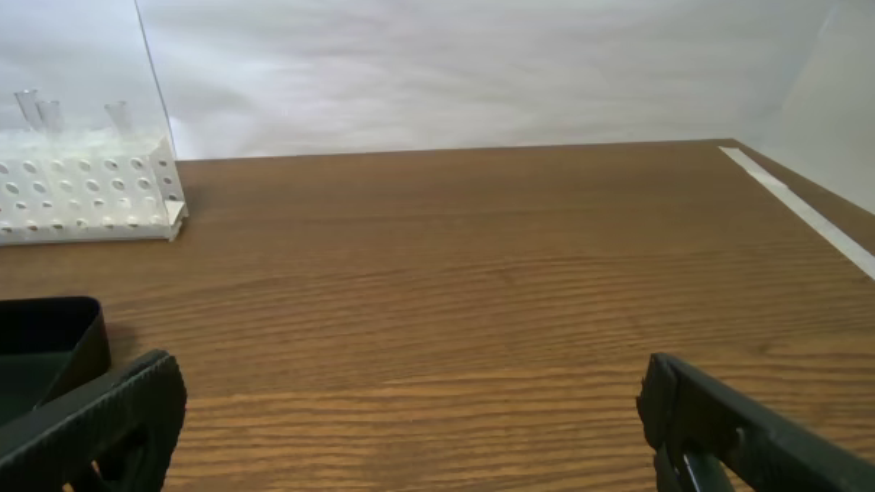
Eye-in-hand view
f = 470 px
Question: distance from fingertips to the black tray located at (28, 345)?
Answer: 13.9 inches

